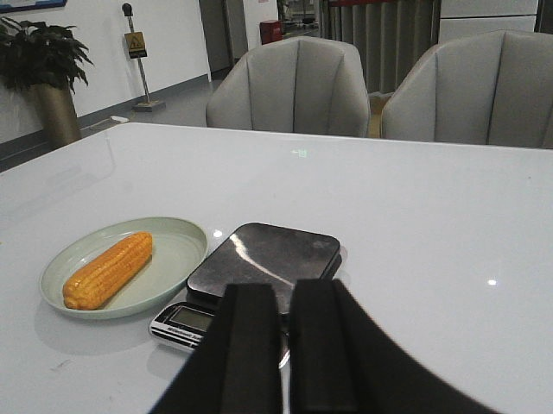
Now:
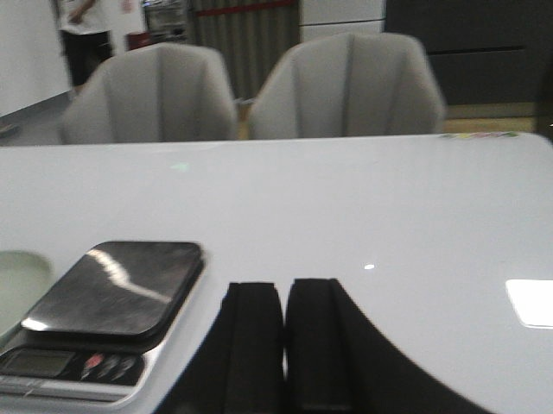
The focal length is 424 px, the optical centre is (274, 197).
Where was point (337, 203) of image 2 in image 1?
[478, 214]
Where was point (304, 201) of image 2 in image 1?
[441, 208]
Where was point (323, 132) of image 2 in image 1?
[461, 135]
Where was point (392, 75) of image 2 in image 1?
[552, 80]
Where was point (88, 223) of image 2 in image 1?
[231, 203]
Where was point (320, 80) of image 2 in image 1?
[465, 80]
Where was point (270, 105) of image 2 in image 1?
[406, 103]
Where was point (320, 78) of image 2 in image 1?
[466, 78]
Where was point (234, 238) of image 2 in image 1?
[366, 236]
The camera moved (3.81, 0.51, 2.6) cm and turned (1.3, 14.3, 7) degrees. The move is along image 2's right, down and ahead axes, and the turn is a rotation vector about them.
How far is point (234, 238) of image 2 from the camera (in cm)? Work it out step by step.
In image 1: (366, 236)
Lens distortion: small
Without the rotation = (366, 236) rotated by (-1.3, -14.3, -7) degrees = (264, 240)
Shift in x = 264 - 234 = 30 px
Pixels from centre = 264 - 274 = -10 px
Depth = (focal length · move right - pixels from centre · move ahead) / shift = (424 · 3.81 - (-10) · 2.6) / 30 = (1615.44 - (-26)) / 30 = 1641.44 / 30 = 54.7 cm
